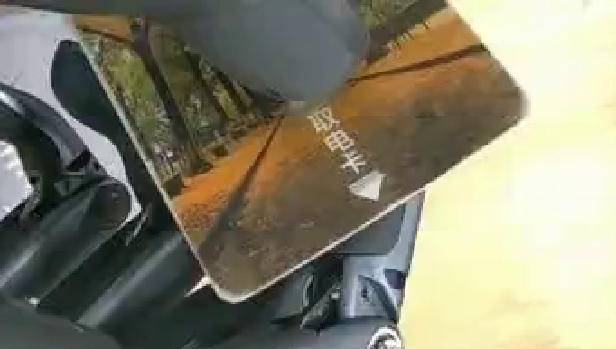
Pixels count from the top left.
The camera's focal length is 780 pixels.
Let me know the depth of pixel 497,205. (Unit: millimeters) Pixel 497,205 sits about 376 millimeters away.
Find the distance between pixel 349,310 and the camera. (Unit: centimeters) Looks like 13.4 centimeters.
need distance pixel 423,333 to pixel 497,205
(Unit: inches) Roughly 3.0 inches.
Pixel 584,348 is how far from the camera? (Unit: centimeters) 41.9 centimeters, roughly.
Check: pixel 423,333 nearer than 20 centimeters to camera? no
